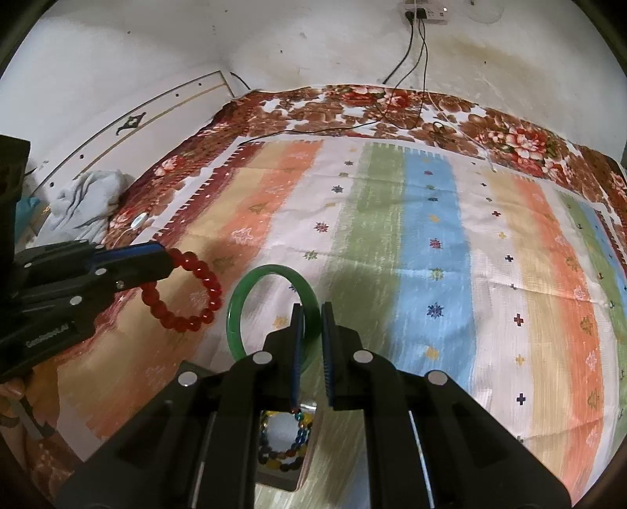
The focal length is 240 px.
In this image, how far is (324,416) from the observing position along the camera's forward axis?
0.212 metres

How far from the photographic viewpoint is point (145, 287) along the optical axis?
114 millimetres

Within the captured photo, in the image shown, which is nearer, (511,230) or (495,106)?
(511,230)

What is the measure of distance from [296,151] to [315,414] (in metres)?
0.590

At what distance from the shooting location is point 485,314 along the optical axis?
258mm

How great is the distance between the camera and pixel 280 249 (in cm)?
37.7

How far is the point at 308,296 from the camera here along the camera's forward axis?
0.126m

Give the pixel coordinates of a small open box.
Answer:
(279,482)

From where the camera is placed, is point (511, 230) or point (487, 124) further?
point (487, 124)

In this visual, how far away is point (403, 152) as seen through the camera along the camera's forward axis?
55.1 centimetres

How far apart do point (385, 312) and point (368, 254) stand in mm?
99

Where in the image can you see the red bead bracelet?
(191, 298)

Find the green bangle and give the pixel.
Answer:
[255,301]

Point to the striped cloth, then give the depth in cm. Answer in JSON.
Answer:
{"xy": [430, 242], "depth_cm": 35.3}

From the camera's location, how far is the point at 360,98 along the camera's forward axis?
0.798 metres

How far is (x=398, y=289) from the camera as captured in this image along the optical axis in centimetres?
30.7

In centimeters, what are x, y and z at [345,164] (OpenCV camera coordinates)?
(7.5, -20.9, 53.4)

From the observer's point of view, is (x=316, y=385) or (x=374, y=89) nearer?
(x=316, y=385)

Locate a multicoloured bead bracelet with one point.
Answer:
(289, 450)

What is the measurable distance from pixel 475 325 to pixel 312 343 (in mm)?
255

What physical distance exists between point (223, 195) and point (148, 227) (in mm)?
199

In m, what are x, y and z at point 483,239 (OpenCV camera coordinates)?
(0.295, -0.025, 0.341)
